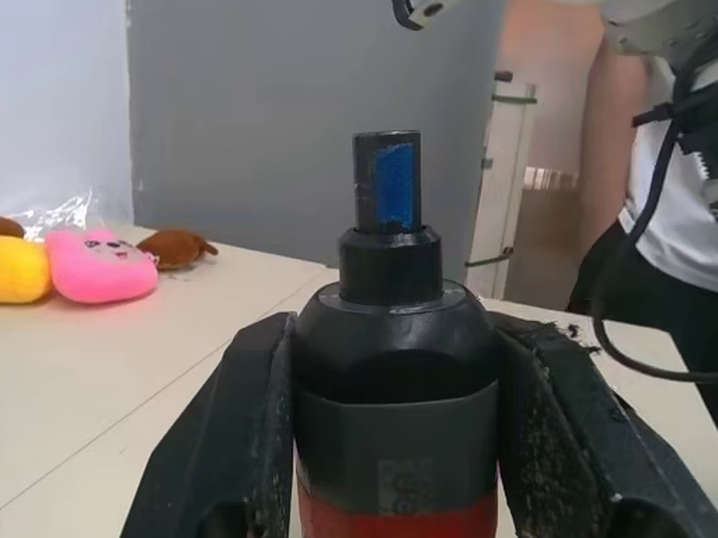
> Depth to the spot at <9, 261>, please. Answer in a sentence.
The z-distance from the camera to the spot at <9, 261> is 463 mm.
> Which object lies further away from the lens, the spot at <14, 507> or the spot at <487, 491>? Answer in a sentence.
In terms of distance to the camera, between the spot at <14, 507> and the spot at <487, 491> the larger belongs to the spot at <14, 507>.
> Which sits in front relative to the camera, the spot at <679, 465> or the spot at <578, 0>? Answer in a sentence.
In the depth comparison of the spot at <679, 465> and the spot at <578, 0>, the closer one is the spot at <679, 465>.
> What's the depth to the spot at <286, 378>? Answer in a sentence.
The spot at <286, 378> lies at roughly 84 mm from the camera.
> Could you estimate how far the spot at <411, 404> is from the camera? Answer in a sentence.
Looking through the camera, the spot at <411, 404> is about 77 mm away.
